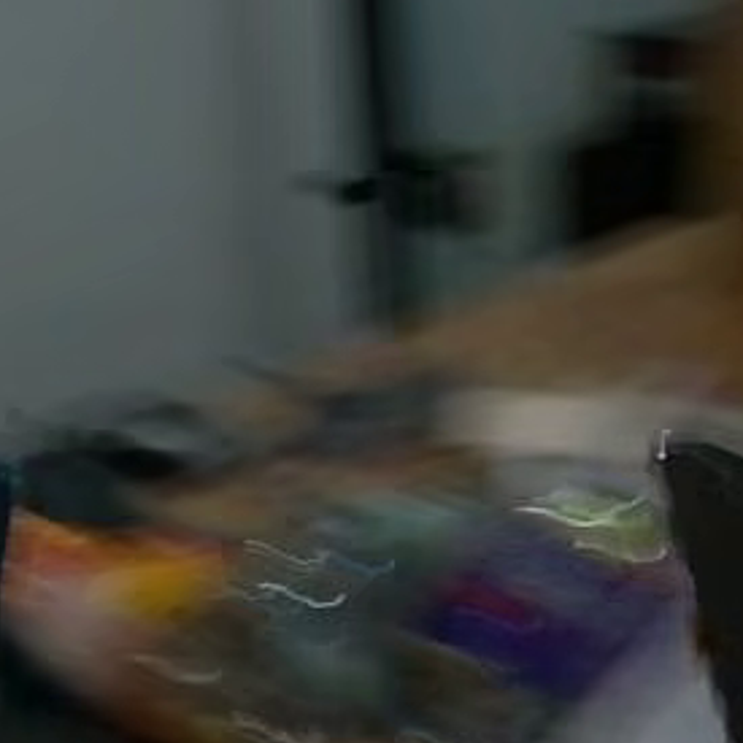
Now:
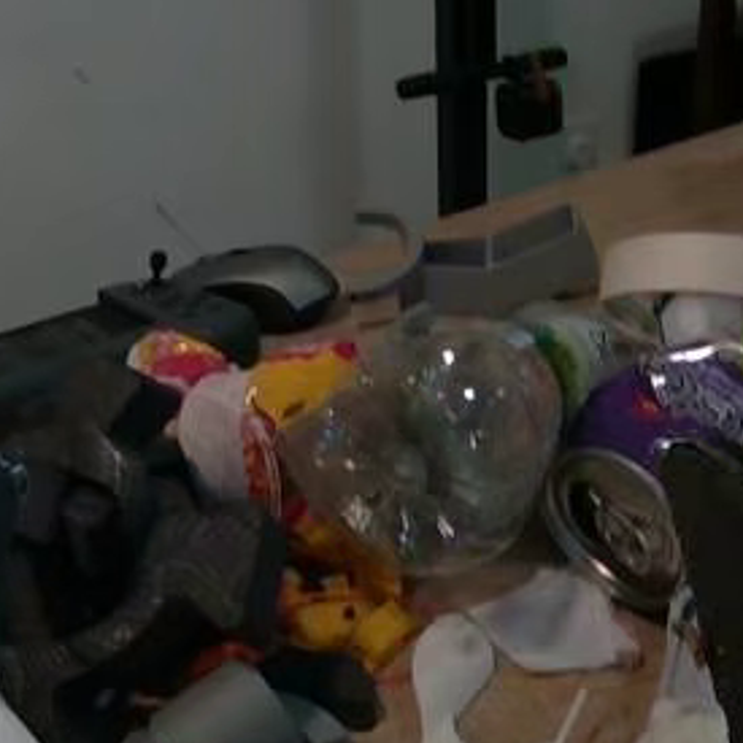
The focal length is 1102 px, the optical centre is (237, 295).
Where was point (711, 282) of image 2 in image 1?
[571, 445]
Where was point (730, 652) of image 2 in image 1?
on the gripper
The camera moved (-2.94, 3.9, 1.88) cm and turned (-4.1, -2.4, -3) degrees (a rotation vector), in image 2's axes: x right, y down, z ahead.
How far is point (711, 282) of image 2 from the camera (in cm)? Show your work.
Match in image 1: (571, 445)
Lens distortion: small
Without the rotation = (571, 445) rotated by (4.1, 2.4, 3) degrees = (613, 385)
Shift in y = 385 − 282 = 103 px
Pixels from centre = 385 − 295 = 90 px
Depth = (focal length × move down − pixels from centre × move ahead) / shift = (1102 × 3.9 − 90 × 1.88) / 103 = (4297.8 − 169.2) / 103 = 4128.6 / 103 = 40.1 cm
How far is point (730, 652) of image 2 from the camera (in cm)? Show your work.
Match in image 1: it moves with the camera, so can't triangulate
Depth ≈ 9.2 cm
